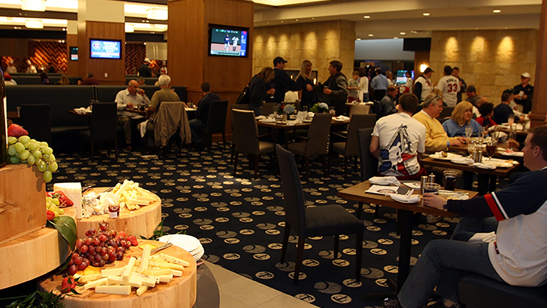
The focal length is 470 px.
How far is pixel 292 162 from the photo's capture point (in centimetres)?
322

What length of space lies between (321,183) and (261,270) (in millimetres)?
2973

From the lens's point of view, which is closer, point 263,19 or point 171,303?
point 171,303

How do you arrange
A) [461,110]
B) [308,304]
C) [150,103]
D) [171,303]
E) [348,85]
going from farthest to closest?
1. [348,85]
2. [150,103]
3. [461,110]
4. [308,304]
5. [171,303]

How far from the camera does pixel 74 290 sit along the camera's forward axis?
1451mm

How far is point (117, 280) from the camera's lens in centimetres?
145

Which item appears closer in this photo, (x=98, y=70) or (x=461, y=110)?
(x=461, y=110)

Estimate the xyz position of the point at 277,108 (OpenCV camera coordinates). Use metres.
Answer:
(0.06, -0.76, 7.77)

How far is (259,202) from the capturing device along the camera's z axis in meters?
5.39

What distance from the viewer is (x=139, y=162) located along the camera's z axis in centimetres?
748

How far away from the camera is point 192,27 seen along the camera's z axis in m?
9.39

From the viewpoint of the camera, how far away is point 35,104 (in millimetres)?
6938

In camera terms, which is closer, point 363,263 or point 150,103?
point 363,263

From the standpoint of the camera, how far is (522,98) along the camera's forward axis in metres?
10.9

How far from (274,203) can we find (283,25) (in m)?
13.7

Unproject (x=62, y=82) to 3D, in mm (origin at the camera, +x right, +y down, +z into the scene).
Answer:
(-5294, -1795, 11621)

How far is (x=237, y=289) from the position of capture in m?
3.12

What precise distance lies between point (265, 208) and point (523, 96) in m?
8.39

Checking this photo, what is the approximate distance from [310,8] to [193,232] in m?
12.0

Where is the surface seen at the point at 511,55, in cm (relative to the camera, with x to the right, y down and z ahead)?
(758, -313, 1499)

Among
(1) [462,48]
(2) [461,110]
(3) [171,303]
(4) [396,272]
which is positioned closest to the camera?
(3) [171,303]

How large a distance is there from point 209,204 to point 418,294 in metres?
2.96

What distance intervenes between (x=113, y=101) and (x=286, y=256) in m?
6.52
